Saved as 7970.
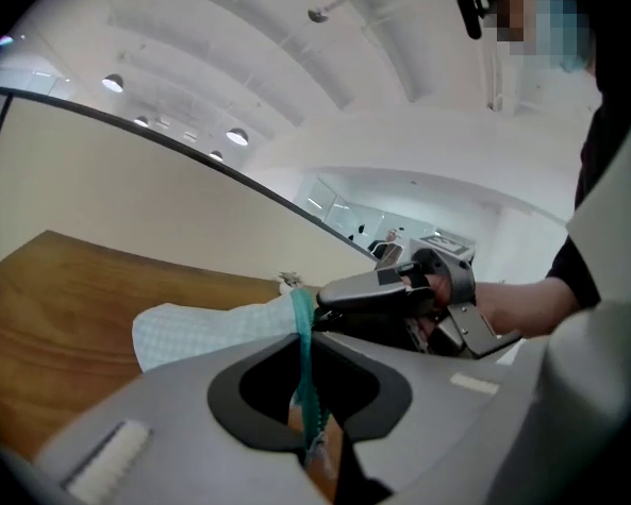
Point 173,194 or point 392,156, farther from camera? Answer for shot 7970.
point 392,156
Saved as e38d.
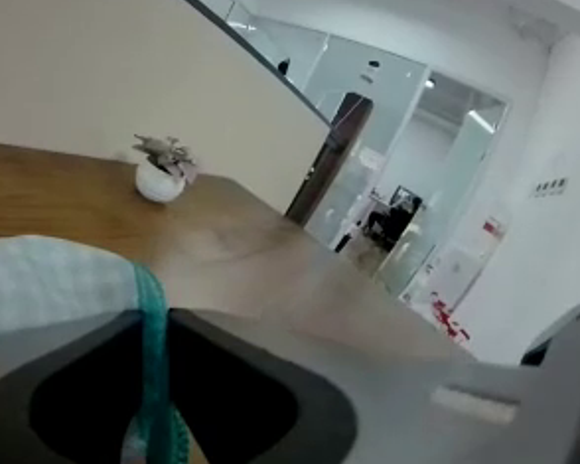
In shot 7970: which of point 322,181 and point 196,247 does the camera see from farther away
point 322,181
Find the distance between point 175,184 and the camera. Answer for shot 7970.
0.27 m
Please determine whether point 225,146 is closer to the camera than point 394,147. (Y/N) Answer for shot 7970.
N
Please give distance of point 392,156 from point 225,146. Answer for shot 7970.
4.86 m
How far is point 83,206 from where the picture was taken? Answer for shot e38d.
0.23 m
